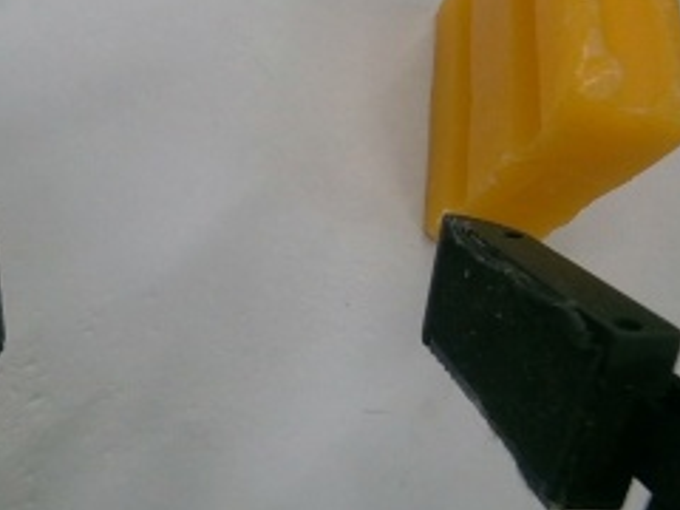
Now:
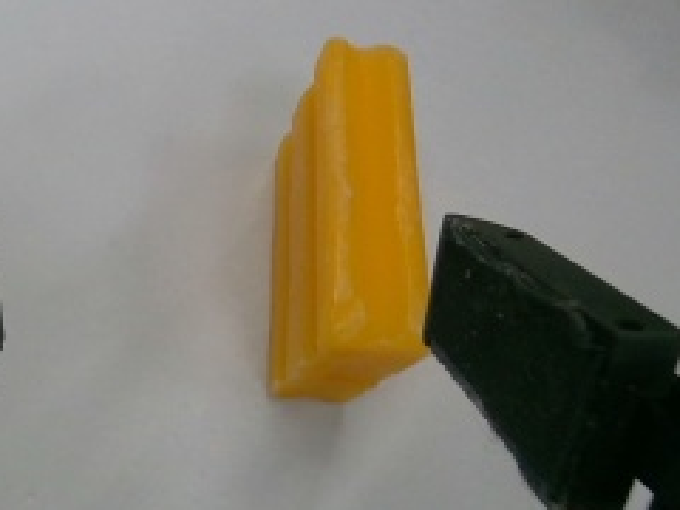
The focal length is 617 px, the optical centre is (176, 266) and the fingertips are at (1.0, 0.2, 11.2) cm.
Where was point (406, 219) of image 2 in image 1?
out of view
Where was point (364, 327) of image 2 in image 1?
[618, 88]
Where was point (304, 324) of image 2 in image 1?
[511, 117]
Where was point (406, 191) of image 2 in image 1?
out of view
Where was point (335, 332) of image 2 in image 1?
[582, 91]
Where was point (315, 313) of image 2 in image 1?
[539, 90]
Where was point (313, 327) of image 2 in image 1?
[532, 107]
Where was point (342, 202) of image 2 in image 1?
out of view
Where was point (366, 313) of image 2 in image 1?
[623, 73]
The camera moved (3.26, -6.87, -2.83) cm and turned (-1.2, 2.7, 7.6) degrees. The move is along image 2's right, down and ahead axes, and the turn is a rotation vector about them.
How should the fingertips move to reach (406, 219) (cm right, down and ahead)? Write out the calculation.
In image 1: out of view, so can't triangulate
Depth by eye ~ 17.8 cm
Right of the camera = (x - centre x) * depth / focal length = (406 - 176) * 17.8 / 617 = 6.6 cm
Down from the camera = (y - centre y) * depth / focal length = (219 - 266) * 17.8 / 617 = -1.4 cm
From the fingertips = (right, down, depth) - fingertips = (6.6, -1.4, 17.8) - (1.0, 0.2, 11.2) = (5.6, -1.6, 6.6) cm
Between the fingers? no
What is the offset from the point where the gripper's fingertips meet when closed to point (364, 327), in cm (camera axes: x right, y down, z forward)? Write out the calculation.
In image 1: (618, 88)
Lens distortion: small
Without the rotation = (618, 88) rotated by (1.2, -2.7, -7.6) degrees = (551, 26)
Shift in y = 26 - 327 = -301 px
Pixels from centre = 26 - 266 = -240 px
Depth = (focal length * move down - pixels from centre * move ahead) / shift = (617 * (-6.87) - (-240) * (-2.83)) / (-301) = (-4238.79 - 679.2) / (-301) = -4917.99 / (-301) = 16.3 cm
Right of the camera = (x - centre x) * depth / focal length = (364 - 176) * 16.3 / 617 = 5.0 cm
Down from the camera = (y - centre y) * depth / focal length = (327 - 266) * 16.3 / 617 = 1.6 cm
From the fingertips = (right, down, depth) - fingertips = (5.0, 1.6, 16.3) - (1.0, 0.2, 11.2) = (4.0, 1.4, 5.1) cm
Between the fingers? no
